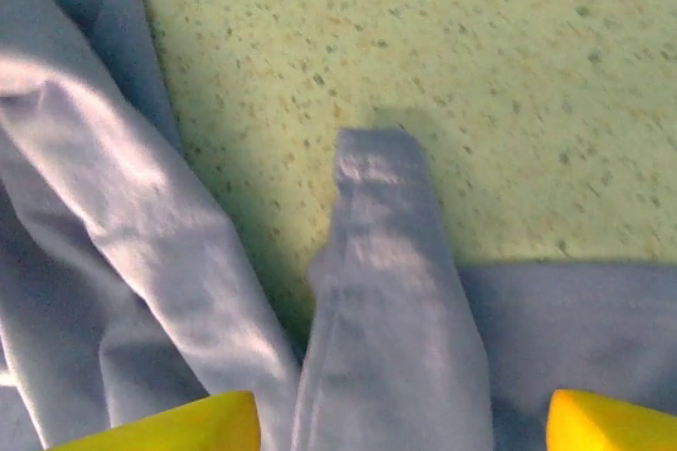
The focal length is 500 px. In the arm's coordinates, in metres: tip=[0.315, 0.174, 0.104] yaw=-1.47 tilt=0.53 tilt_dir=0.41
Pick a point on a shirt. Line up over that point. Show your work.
Shirt: at (387, 365)
Where the gripper would land: (437, 350)
Error right in the image ≈ -0.017 m
Error up in the image ≈ -0.005 m
Image right, in the arm's axes = (cos(yaw), sin(yaw)) = (cos(-1.47), sin(-1.47)) = (0.101, -0.995)
Image up, in the arm's axes = (-sin(yaw), cos(yaw)) = (0.995, 0.101)
Move = error right · image right + error up · image up = -0.017 · (0.101, -0.995) + (-0.005) · (0.995, 0.101) = (-0.007, 0.016) m
New position = tip + move = (0.315, 0.174) + (-0.007, 0.016) = (0.308, 0.190) m
Distance to move = √((-0.007)² + 0.016²) = 0.017 m
Lined up before the move (within 0.02 m)? 0.017 < 0.02, so yes
